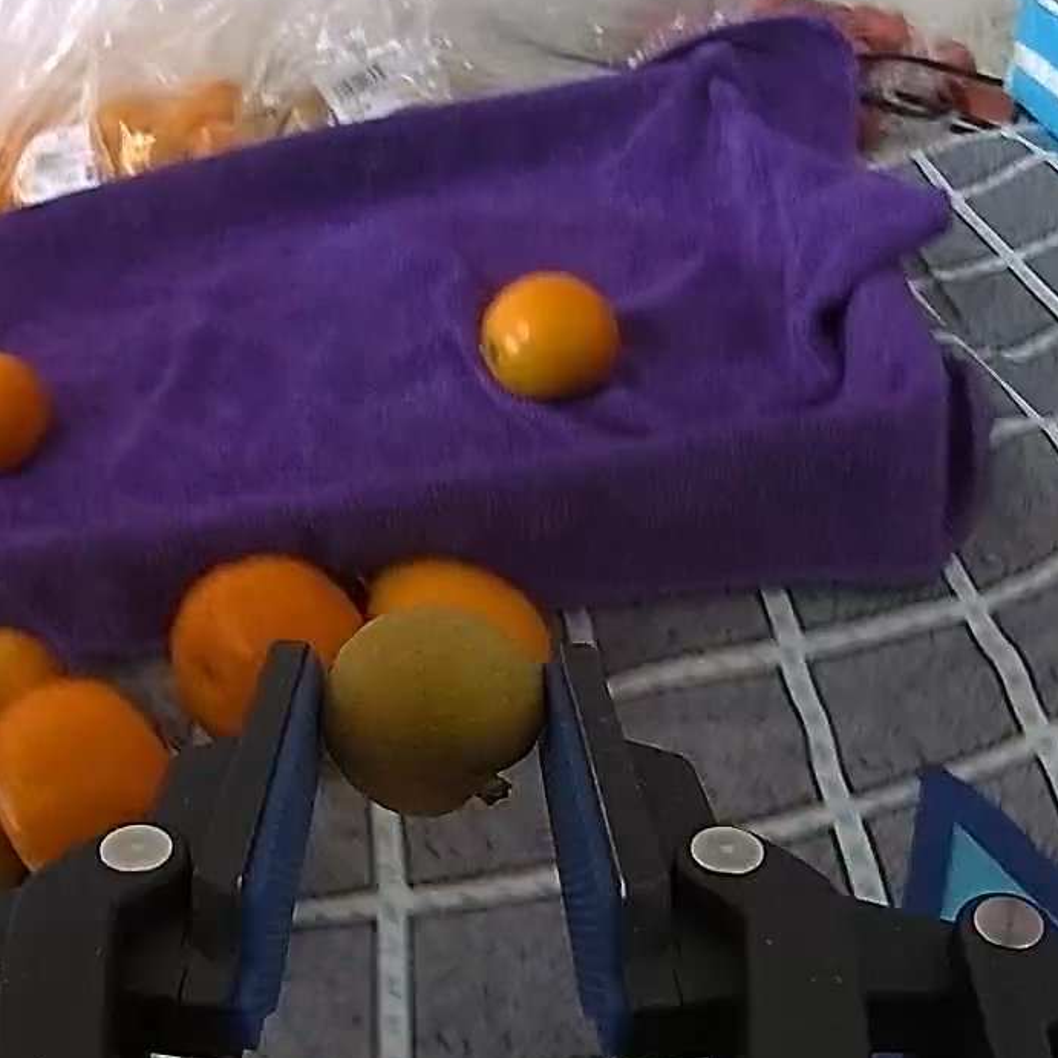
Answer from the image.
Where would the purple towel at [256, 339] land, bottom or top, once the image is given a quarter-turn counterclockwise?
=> bottom
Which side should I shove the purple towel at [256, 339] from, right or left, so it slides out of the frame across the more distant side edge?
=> left
